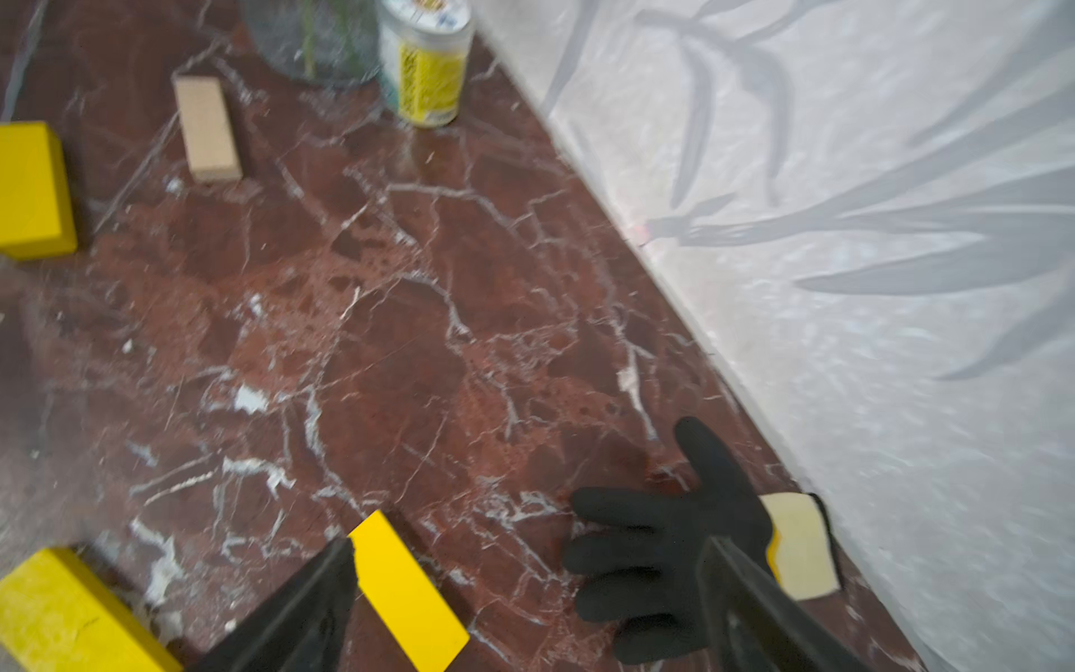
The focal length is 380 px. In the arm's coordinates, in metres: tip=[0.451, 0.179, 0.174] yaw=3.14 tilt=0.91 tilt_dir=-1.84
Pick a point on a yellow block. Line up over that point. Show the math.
Yellow block: pixel (407, 594)
Going straight down, the gripper lands at: (440, 526)
Offset right in the picture ≈ -0.018 m
Offset up in the picture ≈ -0.035 m
Picture right, in the arm's axes = (cos(yaw), sin(yaw)) = (cos(3.14), sin(3.14)) = (-1.000, 0.002)
Picture up, in the arm's axes = (-sin(yaw), cos(yaw)) = (-0.002, -1.000)
Move = offset right × picture right + offset up × picture up = -0.018 × (-1.000, 0.002) + (-0.035) × (-0.002, -1.000) = (0.018, 0.035) m
New position = tip + move = (0.451, 0.179) + (0.018, 0.035) = (0.469, 0.214) m
Length of the move = √(0.018² + 0.035²) = 0.039 m
Lined up before the move (within 0.02 m)? 0.039 ≥ 0.02, so no
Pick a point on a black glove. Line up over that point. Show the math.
Black glove: pixel (658, 559)
Going straight down, the gripper lands at: (440, 526)
Offset right in the picture ≈ 0.154 m
Offset up in the picture ≈ -0.021 m
Picture right, in the arm's axes = (cos(yaw), sin(yaw)) = (cos(3.14), sin(3.14)) = (-1.000, 0.002)
Picture up, in the arm's axes = (-sin(yaw), cos(yaw)) = (-0.002, -1.000)
Move = offset right × picture right + offset up × picture up = 0.154 × (-1.000, 0.002) + (-0.021) × (-0.002, -1.000) = (-0.154, 0.021) m
New position = tip + move = (0.451, 0.179) + (-0.154, 0.021) = (0.297, 0.200) m
Length of the move = √((-0.154)² + 0.021²) = 0.155 m
Lined up before the move (within 0.02 m)? 0.155 ≥ 0.02, so no
